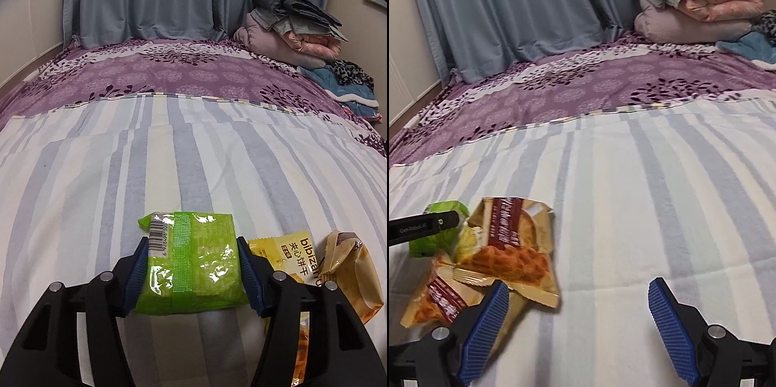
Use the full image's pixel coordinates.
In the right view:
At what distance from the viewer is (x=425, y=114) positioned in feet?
3.339

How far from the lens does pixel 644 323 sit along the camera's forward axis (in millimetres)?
143

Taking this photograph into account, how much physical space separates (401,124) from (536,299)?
1183 millimetres

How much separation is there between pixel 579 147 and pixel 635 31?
47.40 inches

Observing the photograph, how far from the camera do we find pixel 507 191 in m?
0.297

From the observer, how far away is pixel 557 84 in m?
0.806

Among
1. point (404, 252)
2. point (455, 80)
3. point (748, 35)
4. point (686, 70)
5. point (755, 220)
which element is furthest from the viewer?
point (455, 80)

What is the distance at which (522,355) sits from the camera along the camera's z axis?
14.4cm

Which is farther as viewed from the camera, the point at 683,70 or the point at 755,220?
the point at 683,70

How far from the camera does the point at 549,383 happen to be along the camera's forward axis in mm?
125

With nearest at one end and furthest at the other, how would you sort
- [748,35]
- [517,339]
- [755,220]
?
[517,339] → [755,220] → [748,35]

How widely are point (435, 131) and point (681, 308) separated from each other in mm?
962

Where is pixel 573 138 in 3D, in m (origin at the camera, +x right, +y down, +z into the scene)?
(-0.014, -0.083, 0.370)

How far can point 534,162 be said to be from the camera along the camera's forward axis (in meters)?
0.333

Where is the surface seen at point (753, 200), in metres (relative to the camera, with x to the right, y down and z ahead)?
(0.157, 0.003, 0.190)

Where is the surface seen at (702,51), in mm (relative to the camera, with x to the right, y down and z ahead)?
(524, -636, 876)

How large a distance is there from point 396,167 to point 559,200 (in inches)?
27.82

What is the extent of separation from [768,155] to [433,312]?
373 millimetres

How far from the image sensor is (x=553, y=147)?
362mm

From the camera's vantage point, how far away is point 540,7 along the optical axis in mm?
1046

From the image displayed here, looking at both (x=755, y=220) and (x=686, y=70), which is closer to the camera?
(x=755, y=220)

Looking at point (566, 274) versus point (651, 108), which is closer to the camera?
point (566, 274)

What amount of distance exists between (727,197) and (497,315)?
209 millimetres
